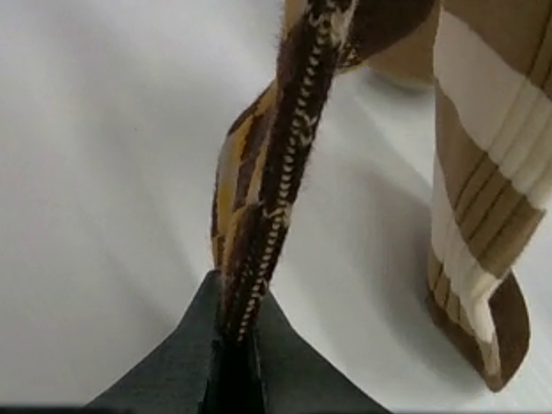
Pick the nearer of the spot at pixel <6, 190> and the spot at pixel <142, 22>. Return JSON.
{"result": "spot at pixel <6, 190>"}
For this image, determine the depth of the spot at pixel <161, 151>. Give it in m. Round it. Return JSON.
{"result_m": 0.25}
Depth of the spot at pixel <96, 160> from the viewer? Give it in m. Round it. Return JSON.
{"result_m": 0.25}
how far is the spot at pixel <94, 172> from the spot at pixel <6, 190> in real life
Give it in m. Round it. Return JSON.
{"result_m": 0.03}
